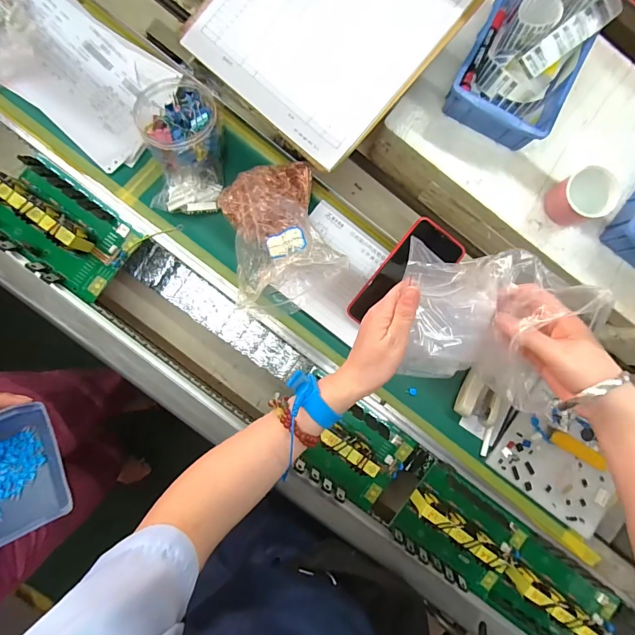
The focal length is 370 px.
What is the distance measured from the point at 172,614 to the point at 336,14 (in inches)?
22.21

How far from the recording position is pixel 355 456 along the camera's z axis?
48.4 centimetres

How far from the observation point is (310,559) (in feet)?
1.486

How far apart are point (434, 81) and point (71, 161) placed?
1.635 ft

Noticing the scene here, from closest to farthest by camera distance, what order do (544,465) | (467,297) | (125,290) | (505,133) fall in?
(467,297), (505,133), (544,465), (125,290)

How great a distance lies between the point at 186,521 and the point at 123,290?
409 millimetres

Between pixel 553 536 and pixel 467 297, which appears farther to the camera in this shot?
pixel 553 536

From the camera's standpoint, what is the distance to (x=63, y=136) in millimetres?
490

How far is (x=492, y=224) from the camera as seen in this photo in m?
0.527

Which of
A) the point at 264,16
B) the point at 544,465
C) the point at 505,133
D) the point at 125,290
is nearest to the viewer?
the point at 264,16

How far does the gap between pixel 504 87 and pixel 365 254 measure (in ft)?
0.842

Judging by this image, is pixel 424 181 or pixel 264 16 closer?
pixel 264 16

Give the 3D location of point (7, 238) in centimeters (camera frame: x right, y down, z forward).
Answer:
(-40.9, -10.4, 49.0)

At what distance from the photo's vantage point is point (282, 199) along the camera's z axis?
0.421 metres

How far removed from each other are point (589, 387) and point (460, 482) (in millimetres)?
307

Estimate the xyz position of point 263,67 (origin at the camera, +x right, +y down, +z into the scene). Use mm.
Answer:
(-57, -268, 398)

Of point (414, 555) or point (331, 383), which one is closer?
point (331, 383)

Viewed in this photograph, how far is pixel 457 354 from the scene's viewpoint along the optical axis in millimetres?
362

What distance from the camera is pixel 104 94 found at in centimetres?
49.1

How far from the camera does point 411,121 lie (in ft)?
1.629

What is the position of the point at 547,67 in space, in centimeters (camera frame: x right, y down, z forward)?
(28.2, -30.8, 45.6)

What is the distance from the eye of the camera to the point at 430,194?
57.0 cm

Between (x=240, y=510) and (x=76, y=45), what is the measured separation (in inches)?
24.04
